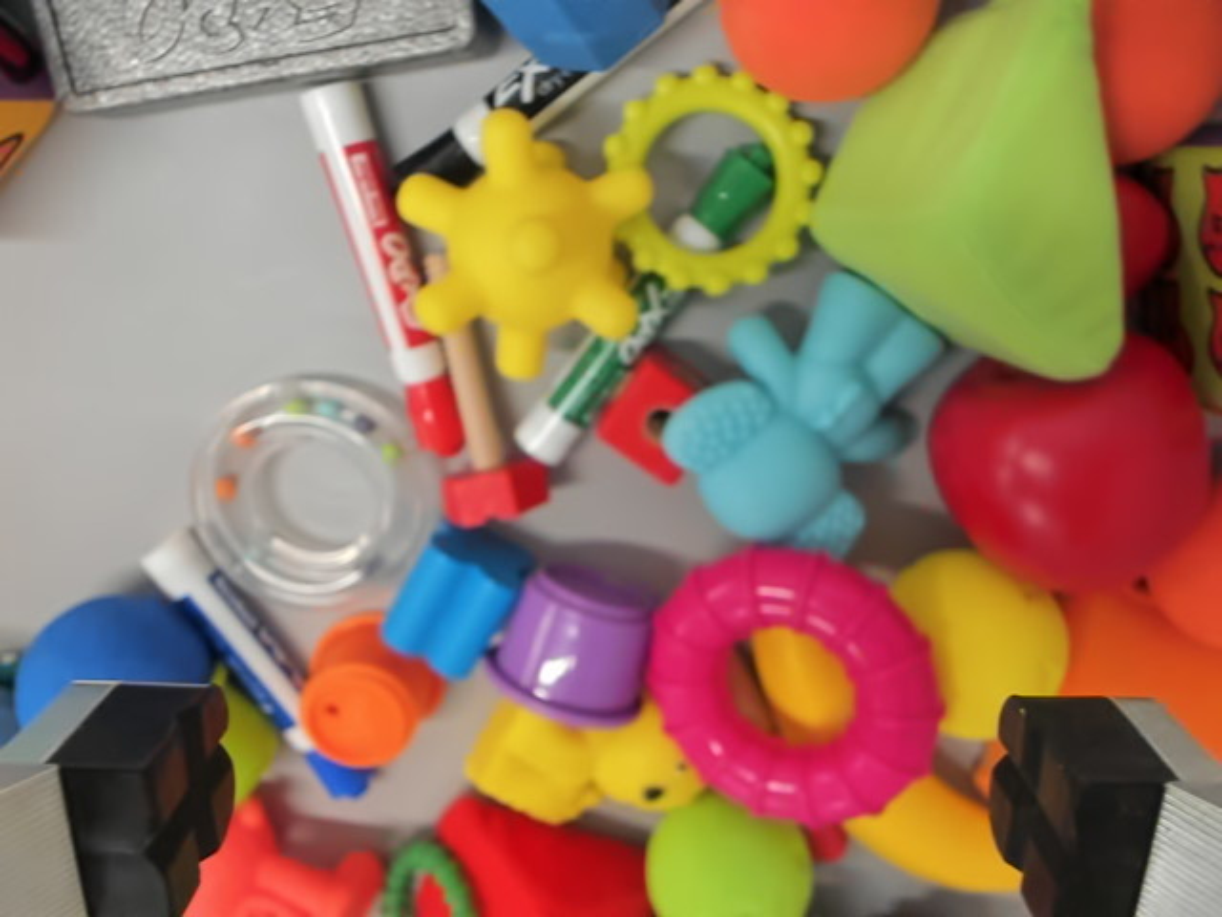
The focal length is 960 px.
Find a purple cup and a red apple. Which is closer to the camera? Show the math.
Purple cup: pixel (569, 658), depth ≈ 31.8 cm
Red apple: pixel (1075, 482), depth ≈ 27.2 cm
Depths: 27.2 < 31.8
Closer to the camera: red apple
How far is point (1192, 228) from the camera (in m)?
0.28
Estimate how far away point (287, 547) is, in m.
0.36
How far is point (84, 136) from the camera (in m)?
0.32
